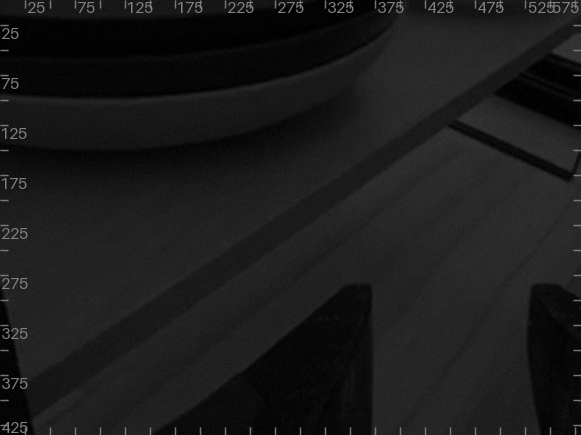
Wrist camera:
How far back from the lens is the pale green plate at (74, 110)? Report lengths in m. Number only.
0.179
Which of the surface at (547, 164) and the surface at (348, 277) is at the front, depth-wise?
surface at (348, 277)
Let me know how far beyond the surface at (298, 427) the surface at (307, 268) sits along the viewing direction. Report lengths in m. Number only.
0.341
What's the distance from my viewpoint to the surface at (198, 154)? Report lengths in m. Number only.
0.217
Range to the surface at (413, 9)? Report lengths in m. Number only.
0.319
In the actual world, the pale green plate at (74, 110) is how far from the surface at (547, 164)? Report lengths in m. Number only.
0.398
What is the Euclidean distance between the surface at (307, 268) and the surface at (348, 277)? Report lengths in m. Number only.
0.023
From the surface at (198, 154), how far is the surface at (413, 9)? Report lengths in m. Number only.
0.150
